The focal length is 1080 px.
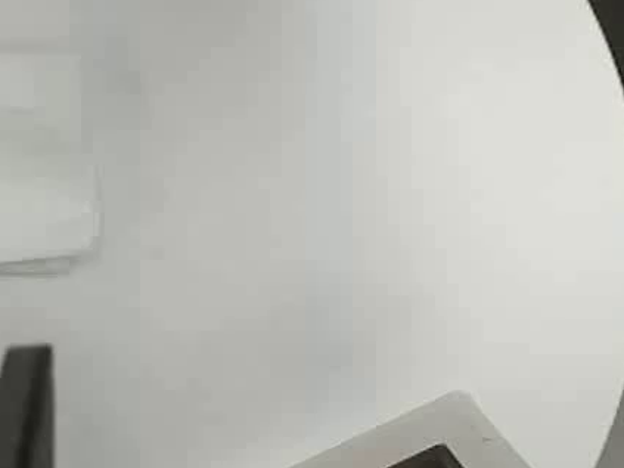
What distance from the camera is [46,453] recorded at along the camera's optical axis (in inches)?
5.13

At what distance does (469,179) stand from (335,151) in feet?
0.326

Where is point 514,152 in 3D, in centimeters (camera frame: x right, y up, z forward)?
(13.4, 5.5, 77.0)

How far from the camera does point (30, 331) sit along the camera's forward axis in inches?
28.13

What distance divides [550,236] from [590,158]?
2.36 inches

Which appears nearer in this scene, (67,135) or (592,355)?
(67,135)

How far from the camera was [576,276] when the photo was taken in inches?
32.22

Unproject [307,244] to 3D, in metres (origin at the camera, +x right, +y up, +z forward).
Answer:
(-0.005, -0.007, 0.749)

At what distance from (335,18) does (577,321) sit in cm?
29.9

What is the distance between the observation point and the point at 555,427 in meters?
0.861

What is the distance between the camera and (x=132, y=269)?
719mm

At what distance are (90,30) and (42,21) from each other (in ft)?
0.099

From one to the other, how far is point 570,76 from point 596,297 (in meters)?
0.169

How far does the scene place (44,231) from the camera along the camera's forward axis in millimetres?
687

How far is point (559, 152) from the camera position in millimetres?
780

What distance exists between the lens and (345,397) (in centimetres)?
80.3

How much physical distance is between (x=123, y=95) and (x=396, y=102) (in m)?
0.181

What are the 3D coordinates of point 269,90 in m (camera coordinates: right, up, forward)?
(-0.029, 0.092, 0.703)

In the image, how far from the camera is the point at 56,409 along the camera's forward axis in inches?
29.17
